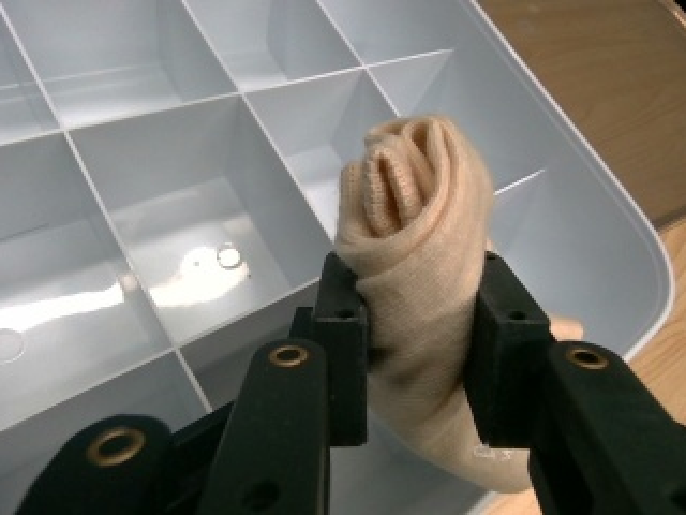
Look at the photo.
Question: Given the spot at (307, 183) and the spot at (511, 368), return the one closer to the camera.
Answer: The spot at (511, 368).

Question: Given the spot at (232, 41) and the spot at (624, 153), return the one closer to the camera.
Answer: The spot at (232, 41).

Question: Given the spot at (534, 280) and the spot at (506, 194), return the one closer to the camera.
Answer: The spot at (506, 194).

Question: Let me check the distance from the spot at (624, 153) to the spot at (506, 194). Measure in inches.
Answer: Approximately 7.8 inches.

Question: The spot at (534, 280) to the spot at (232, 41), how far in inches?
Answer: Approximately 8.1 inches.

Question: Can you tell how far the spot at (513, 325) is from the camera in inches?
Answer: Approximately 2.9 inches.

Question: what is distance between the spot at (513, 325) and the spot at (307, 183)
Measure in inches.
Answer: Approximately 6.9 inches.

